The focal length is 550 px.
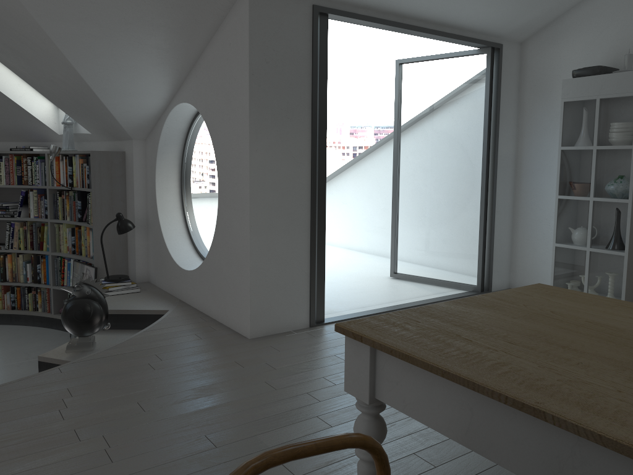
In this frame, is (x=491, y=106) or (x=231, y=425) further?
(x=491, y=106)

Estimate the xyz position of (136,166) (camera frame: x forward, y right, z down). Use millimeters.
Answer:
(5588, -1831, -554)

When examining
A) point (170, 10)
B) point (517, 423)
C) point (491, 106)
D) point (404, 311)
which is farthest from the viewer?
point (491, 106)

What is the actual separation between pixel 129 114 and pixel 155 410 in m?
3.09

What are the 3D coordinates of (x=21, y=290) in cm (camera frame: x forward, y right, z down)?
(649, -350, 83)

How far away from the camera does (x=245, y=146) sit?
384cm

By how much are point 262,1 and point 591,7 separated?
3008 mm

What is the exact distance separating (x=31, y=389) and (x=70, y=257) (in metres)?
3.35

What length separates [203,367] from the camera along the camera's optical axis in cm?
339

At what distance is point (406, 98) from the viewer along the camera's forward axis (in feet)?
120

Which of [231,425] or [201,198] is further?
[201,198]

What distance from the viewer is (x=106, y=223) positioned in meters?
5.73

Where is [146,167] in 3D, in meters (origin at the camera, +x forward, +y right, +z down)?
(5.64, -1.75, -0.55)

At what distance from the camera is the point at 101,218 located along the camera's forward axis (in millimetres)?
5695

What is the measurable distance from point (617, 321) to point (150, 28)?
138 inches

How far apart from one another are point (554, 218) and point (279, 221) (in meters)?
2.81

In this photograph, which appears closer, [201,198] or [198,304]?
[198,304]

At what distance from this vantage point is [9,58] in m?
4.88

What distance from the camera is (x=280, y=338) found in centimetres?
397

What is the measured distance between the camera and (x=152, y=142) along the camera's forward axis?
17.9 ft

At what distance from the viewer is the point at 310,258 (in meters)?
4.18

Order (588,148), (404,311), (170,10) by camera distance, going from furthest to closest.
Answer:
(588,148), (170,10), (404,311)

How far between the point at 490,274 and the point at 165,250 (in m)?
3.19
